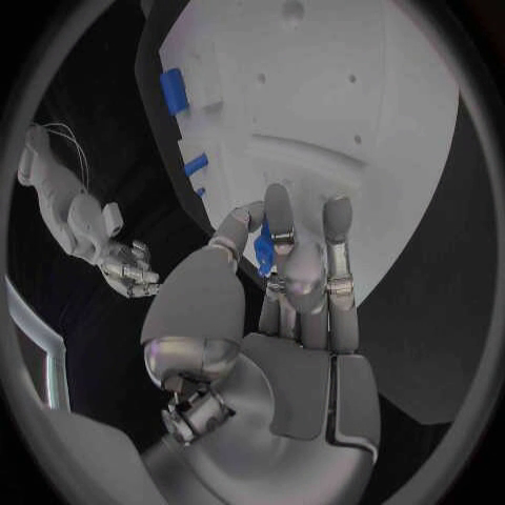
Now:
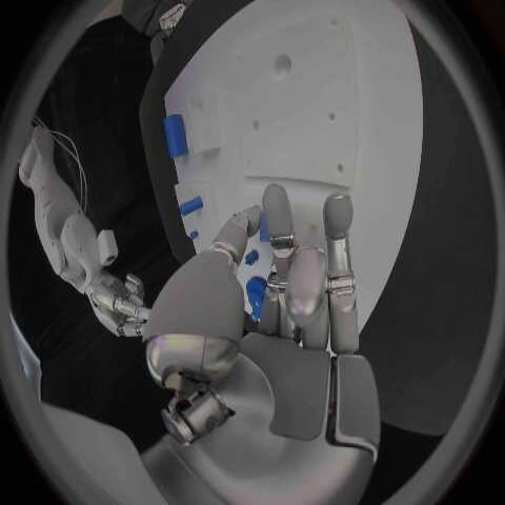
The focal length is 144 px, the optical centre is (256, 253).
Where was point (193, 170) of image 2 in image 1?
[195, 126]
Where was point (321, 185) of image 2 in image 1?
[336, 156]
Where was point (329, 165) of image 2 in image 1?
[346, 136]
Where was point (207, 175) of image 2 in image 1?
[211, 131]
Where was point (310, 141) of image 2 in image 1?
[326, 103]
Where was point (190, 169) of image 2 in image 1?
[193, 125]
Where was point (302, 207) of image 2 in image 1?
[313, 174]
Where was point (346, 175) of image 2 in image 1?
[364, 148]
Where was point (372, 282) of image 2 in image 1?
[380, 263]
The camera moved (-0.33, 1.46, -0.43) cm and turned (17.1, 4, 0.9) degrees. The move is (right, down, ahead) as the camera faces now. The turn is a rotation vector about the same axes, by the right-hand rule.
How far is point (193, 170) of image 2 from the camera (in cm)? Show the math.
Match in image 1: (195, 126)
Lens distortion: too large to triangulate
Estimated depth ≈ 22.5 cm
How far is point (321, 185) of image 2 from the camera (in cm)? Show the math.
Match in image 1: (336, 156)
Lens distortion: too large to triangulate
Estimated depth ≈ 10.5 cm
